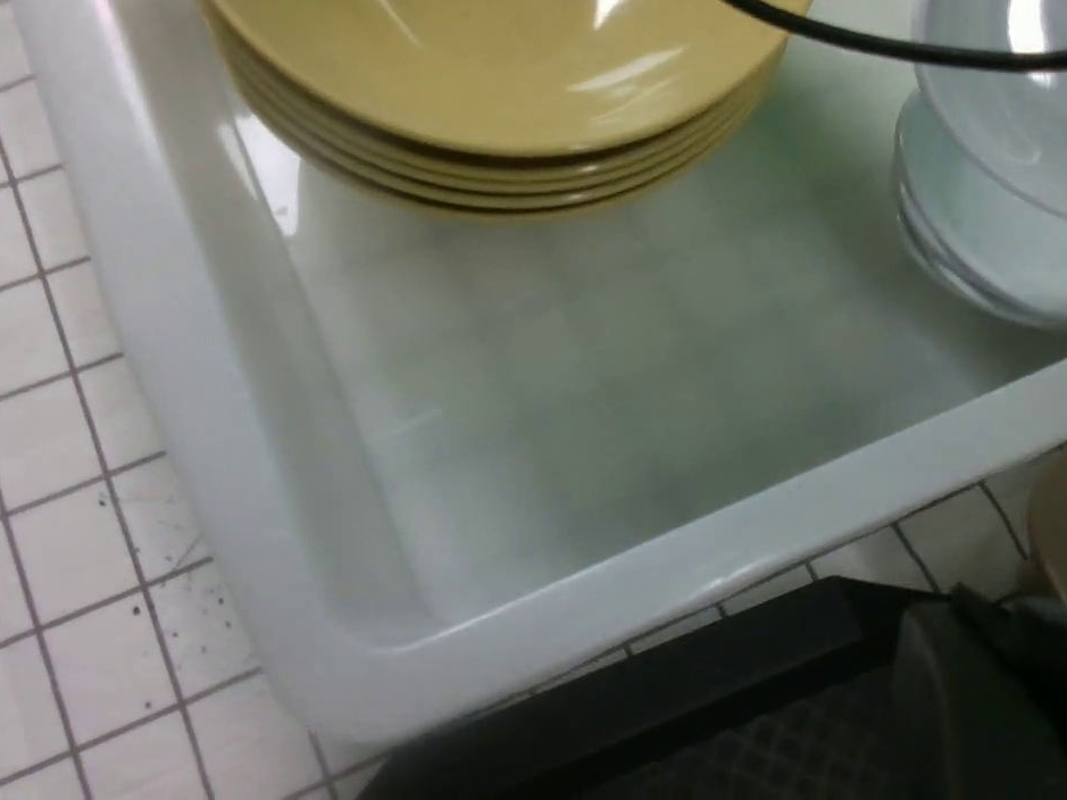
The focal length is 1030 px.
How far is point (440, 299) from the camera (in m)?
0.434
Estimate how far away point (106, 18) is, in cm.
31.0
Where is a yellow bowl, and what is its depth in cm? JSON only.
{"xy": [489, 68], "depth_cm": 39.1}
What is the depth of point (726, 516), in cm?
26.5
